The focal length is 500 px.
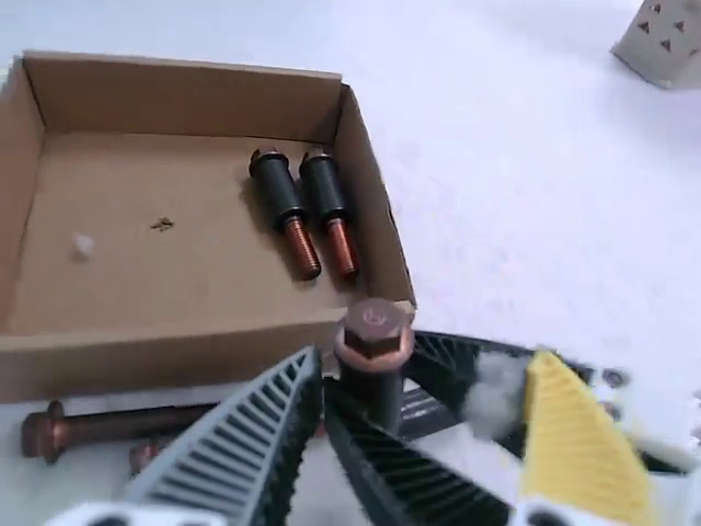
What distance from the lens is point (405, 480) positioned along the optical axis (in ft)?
0.283

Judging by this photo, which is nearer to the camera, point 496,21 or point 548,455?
point 548,455

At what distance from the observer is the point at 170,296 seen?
21.9 centimetres

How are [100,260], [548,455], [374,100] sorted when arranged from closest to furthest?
[548,455] → [100,260] → [374,100]

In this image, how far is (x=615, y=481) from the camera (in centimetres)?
8.2

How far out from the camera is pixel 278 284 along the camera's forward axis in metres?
0.233

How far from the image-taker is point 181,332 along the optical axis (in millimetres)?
170

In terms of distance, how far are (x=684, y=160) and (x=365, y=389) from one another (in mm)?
331

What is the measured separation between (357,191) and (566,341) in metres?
0.124

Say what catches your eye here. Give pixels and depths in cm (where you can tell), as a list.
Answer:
- black sleeve (380,397)
- copper bolt (372,328)
- loose bolt (99,429): 16.9 cm

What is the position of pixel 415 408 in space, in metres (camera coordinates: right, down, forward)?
(0.028, 0.057, 0.187)

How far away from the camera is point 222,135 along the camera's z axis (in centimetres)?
27.7

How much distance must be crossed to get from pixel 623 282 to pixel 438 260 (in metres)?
0.103

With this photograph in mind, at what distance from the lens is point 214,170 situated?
0.264 metres

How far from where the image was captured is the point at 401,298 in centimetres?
20.6

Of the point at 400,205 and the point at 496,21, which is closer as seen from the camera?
the point at 400,205

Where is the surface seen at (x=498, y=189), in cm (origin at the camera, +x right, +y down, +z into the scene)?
(9.4, -4.0, 29.5)

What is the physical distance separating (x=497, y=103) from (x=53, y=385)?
1.016 feet
